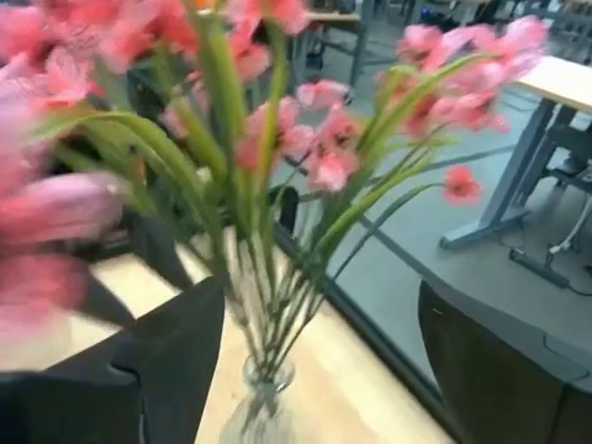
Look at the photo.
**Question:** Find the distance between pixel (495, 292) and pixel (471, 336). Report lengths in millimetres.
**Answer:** Approximately 2013 millimetres.

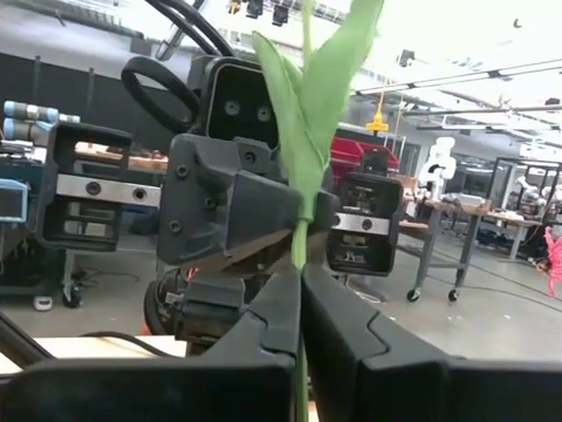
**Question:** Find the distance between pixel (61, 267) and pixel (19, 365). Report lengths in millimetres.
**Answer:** Approximately 2336 millimetres.

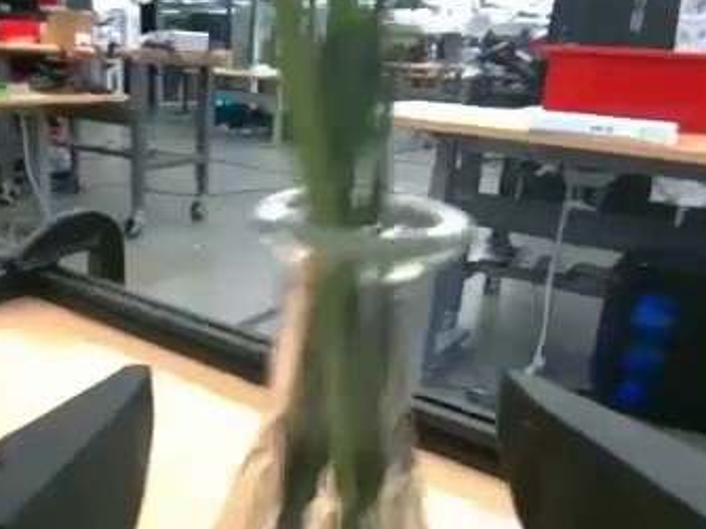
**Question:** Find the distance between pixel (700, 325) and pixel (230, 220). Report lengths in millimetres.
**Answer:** Approximately 2551 millimetres.

